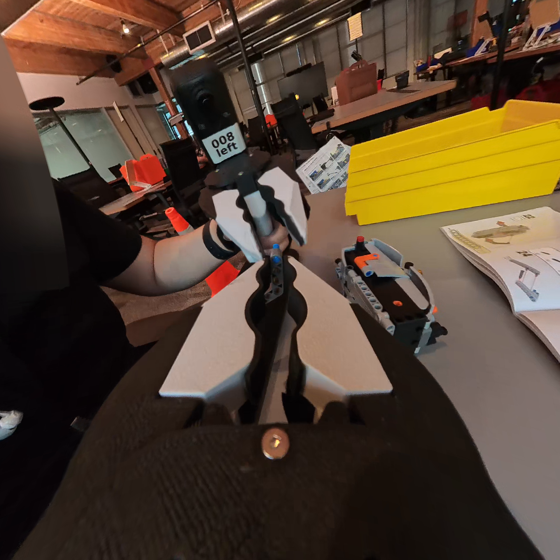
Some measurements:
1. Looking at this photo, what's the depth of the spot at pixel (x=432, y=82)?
I'd say 1.457 meters.
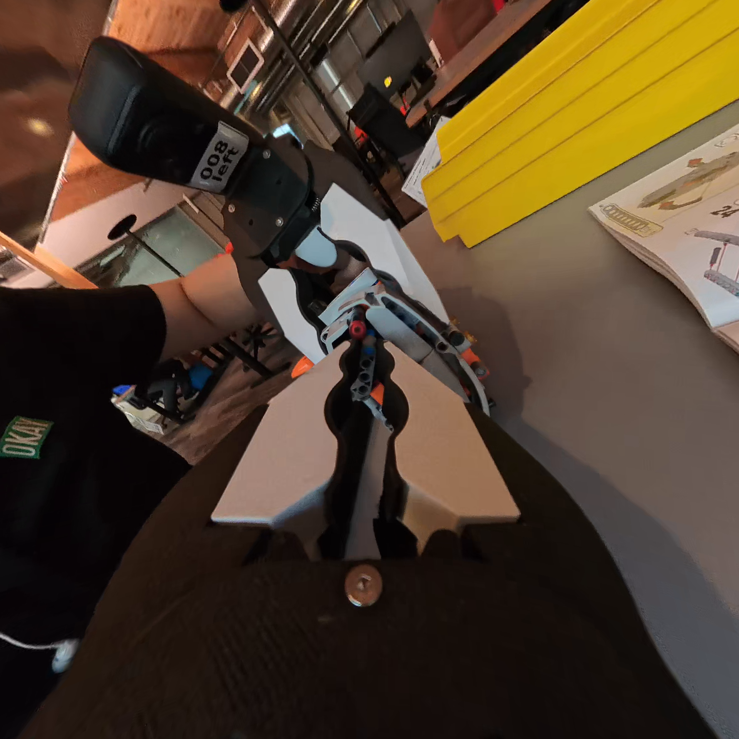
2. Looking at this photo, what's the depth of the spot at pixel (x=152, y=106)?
I'd say 0.127 meters.
